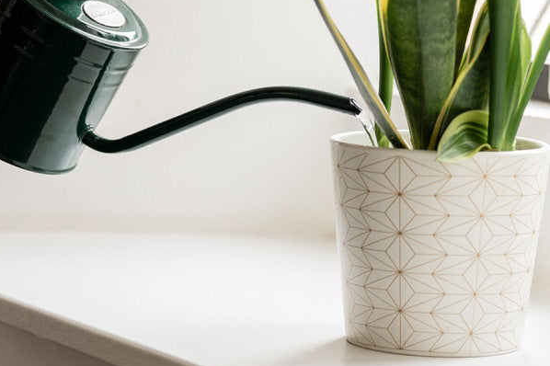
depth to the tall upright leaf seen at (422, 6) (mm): 976
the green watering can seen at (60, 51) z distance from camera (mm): 975
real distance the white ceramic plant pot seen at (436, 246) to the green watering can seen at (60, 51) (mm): 330
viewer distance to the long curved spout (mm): 981
